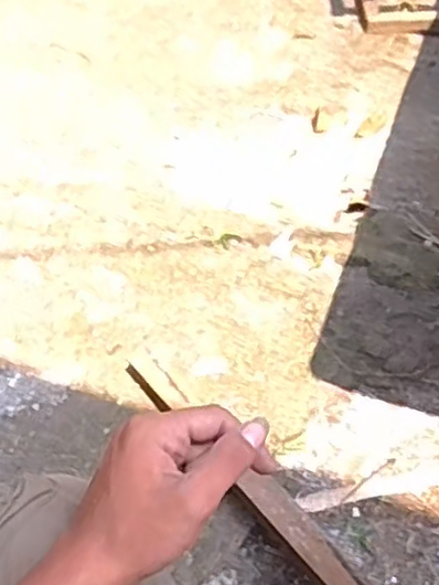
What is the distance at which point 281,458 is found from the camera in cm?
93.8

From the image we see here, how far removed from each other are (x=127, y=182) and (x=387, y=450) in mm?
630

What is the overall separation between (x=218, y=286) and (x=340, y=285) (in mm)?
181

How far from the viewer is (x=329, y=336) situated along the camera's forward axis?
1.058m

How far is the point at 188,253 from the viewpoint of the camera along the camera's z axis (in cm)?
116.5

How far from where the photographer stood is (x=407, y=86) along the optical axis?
1.455m

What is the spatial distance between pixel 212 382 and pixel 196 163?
44.5 centimetres

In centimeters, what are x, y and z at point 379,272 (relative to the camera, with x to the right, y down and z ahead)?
(23.9, -2.4, 112.9)

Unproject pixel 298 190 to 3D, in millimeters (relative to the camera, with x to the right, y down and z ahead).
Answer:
(128, -160, 1258)

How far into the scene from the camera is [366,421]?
3.212ft

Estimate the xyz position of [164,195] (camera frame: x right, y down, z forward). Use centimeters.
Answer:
(-9.3, -15.2, 124.2)

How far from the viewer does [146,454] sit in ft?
1.200

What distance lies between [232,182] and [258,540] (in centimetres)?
62.7

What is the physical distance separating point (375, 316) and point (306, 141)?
0.409m

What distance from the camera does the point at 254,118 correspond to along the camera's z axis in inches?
54.61

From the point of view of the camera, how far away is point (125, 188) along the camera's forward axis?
4.133ft

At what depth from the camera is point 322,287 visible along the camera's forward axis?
3.657 feet
